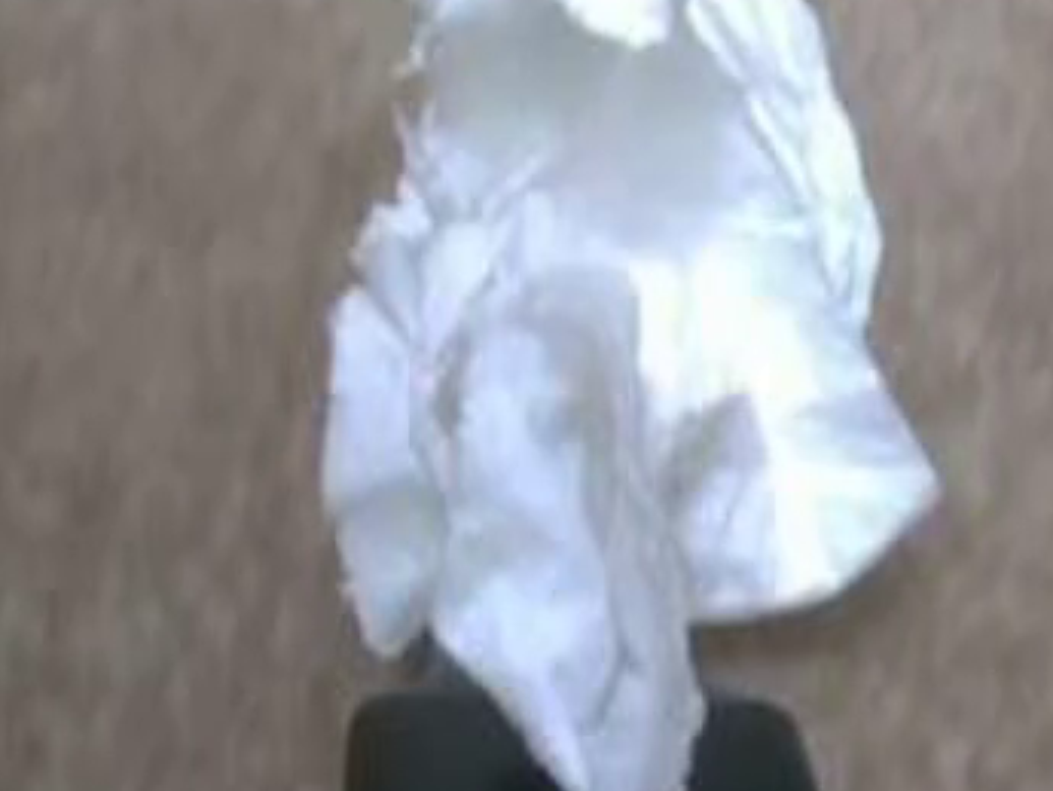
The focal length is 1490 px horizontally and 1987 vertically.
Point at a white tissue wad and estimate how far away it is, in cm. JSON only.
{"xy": [618, 426], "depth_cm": 12.4}
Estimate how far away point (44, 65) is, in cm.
15.7
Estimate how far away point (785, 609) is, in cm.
13.3
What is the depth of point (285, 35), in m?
0.161
